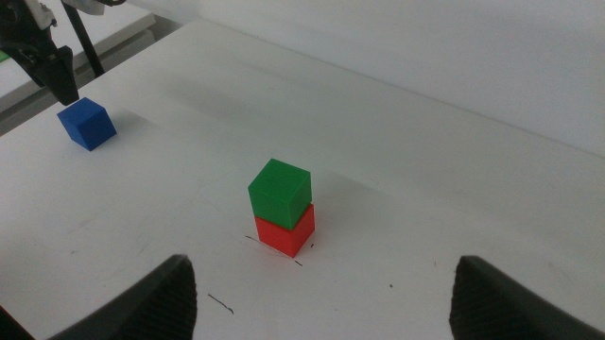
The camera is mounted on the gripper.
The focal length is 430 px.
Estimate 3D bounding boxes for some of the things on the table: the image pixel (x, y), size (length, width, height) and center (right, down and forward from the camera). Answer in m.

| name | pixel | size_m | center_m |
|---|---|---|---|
| red cube | [288, 242] | [0.068, 0.037, 0.044] | [-0.018, 0.078, 0.506] |

